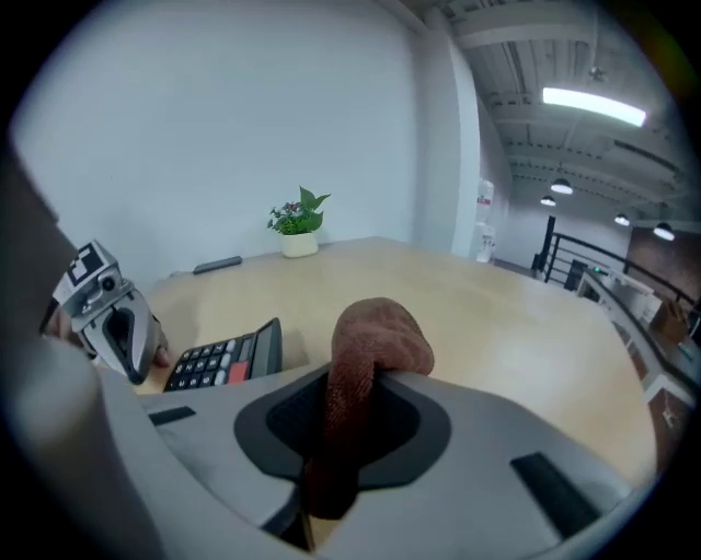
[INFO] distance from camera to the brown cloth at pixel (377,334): 4 inches
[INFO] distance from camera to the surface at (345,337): 4 inches
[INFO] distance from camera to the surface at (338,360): 3 inches
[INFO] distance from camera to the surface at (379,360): 3 inches
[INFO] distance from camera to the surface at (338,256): 22 inches
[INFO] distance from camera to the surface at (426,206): 44 inches
